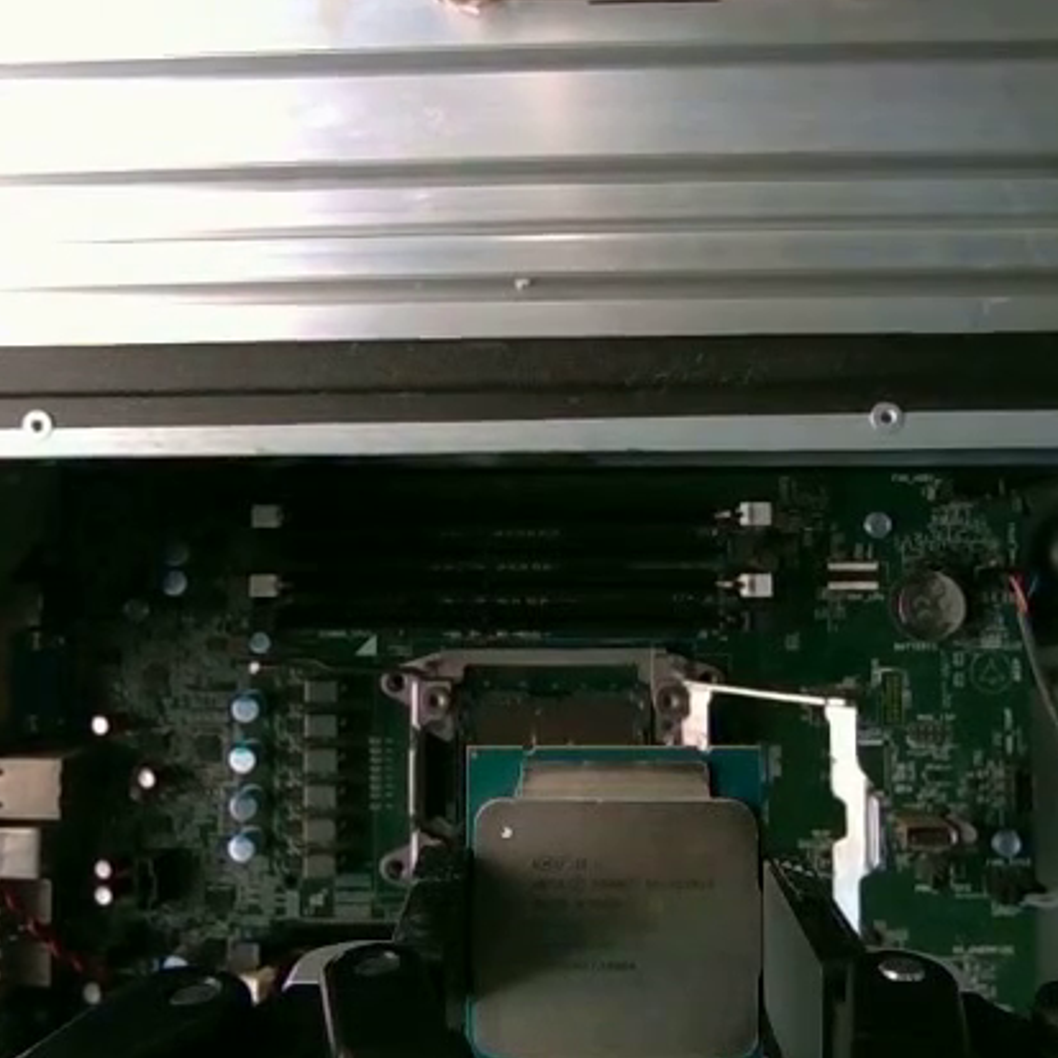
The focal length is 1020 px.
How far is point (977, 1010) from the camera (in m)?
0.106
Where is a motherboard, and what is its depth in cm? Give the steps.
Location: (295, 646)
Opposite edges: (15, 701), (1026, 739)
Size in the image = √((1026 − 15)² + (739 − 701)²) = 1012 px
Actual size ≈ 30.4 cm
Distance = focal length × actual size / size in the image = 1020 × 30.4 / 1012 = 30.6 cm
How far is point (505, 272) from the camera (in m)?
0.336
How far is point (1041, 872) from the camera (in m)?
0.311
